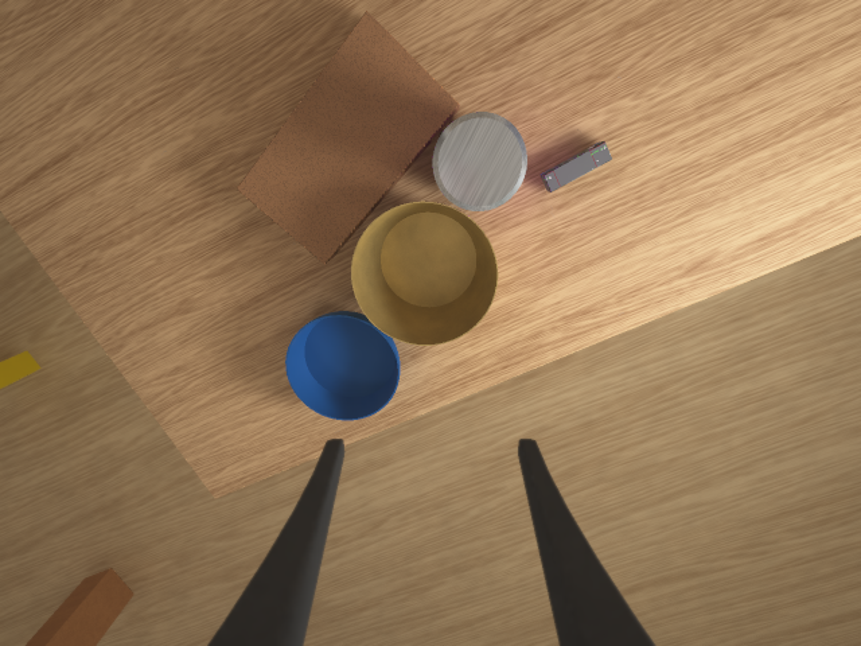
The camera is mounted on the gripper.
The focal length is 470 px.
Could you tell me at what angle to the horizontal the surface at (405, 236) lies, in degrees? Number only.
0
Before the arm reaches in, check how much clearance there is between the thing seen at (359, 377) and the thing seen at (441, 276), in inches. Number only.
0.6
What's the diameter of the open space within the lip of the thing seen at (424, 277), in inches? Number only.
4.9
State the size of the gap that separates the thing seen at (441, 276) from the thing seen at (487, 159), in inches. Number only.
0.2
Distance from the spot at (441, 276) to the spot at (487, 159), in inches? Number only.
6.5
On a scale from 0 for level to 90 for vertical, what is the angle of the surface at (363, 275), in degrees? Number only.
79
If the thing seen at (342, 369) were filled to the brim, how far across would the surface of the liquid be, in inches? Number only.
4.4
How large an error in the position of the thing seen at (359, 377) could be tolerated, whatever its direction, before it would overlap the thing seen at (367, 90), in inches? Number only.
1.9
